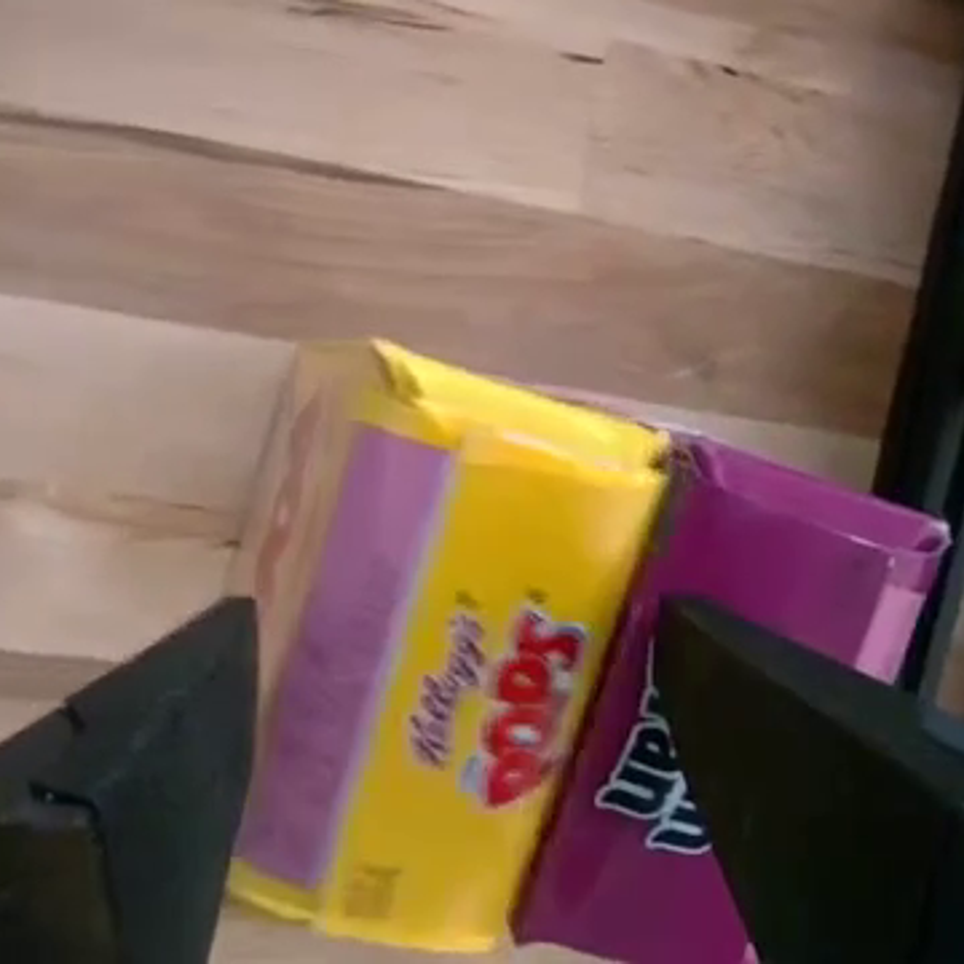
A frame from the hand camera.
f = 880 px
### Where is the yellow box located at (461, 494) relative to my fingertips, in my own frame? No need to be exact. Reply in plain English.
The displacement from the fingertips to the yellow box located at (461, 494) in the end-effector frame is 4 millimeters to the left, 20 millimeters up and 4 millimeters back.

